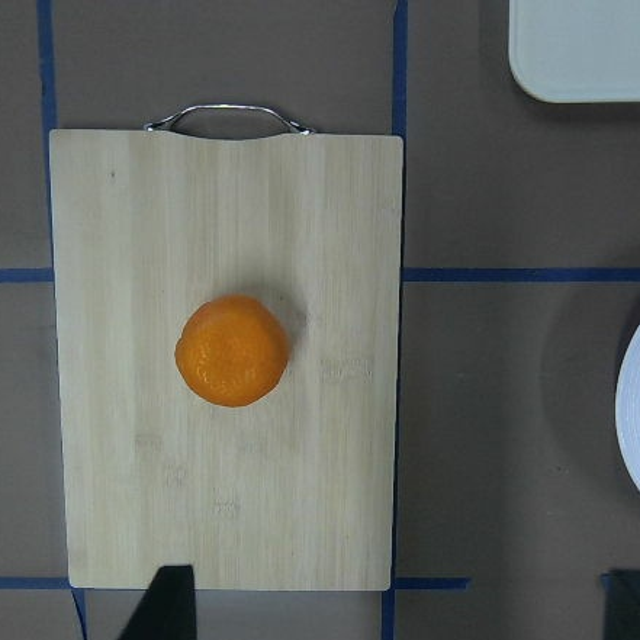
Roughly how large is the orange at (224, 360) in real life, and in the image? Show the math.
True span ≈ 7.3 cm
Opposite edges: (193, 392), (273, 312)
Apparent span = √((273 − 193)² + (392 − 312)²) = 113 px
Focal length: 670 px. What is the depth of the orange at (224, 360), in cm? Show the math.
Distance = focal length × true span ÷ apparent span = 670 × 7.3 ÷ 113 = 43.3 cm
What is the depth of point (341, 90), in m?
0.465
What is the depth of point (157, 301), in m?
0.483
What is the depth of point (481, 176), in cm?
47.6
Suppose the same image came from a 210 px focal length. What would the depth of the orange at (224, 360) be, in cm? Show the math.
Distance = focal length × true span ÷ apparent span = 210 × 7.3 ÷ 113 = 13.6 cm
